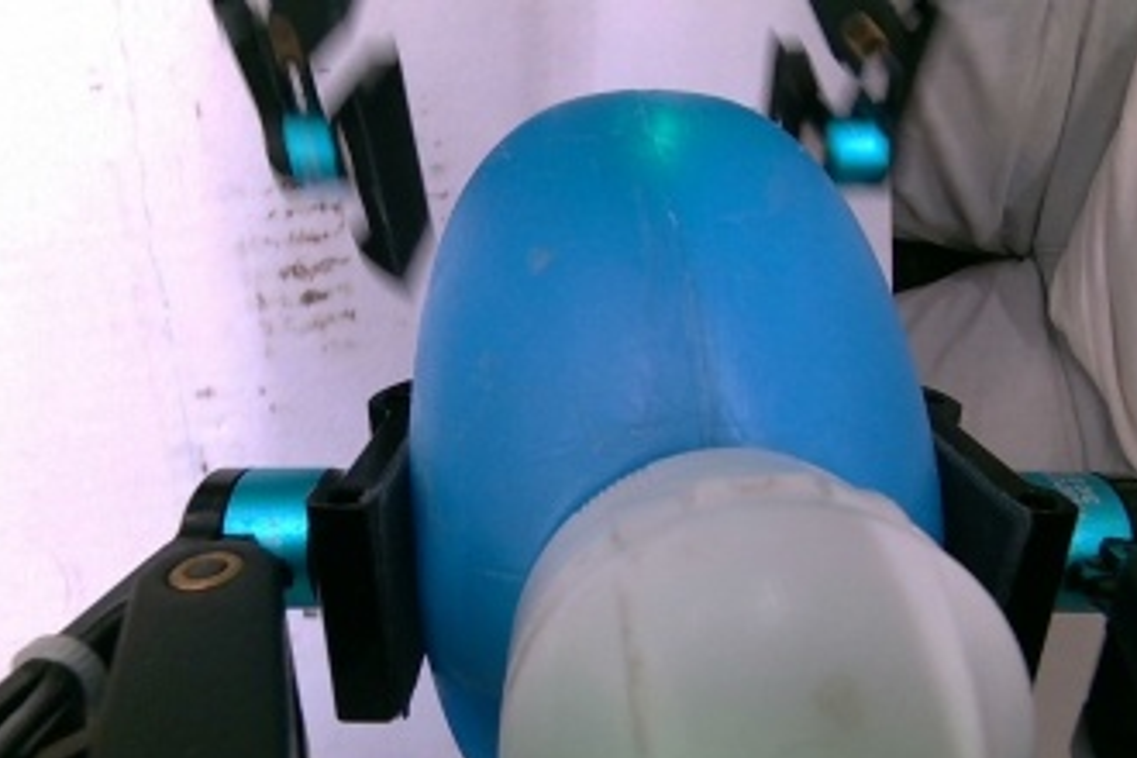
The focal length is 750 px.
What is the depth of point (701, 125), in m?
0.094
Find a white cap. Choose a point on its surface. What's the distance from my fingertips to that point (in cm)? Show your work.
Where the fingertips would meet: at (653, 462), depth ~ 11.4 cm
White cap: at (770, 666), depth ~ 5.2 cm
Ahead = object depth - fingertip depth = 5.2 - 11.4 = -6.2 cm
Right of the fingertips ~ 0.3 cm
Down from the fingertips ~ 1.0 cm
Straight-line distance = sqrt(ahead**2 + right**2 + down**2) = sqrt((-6.2)**2 + 0.3**2 + 1.0**2) = 6.3 cm
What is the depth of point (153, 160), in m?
0.292
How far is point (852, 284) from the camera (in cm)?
9.0
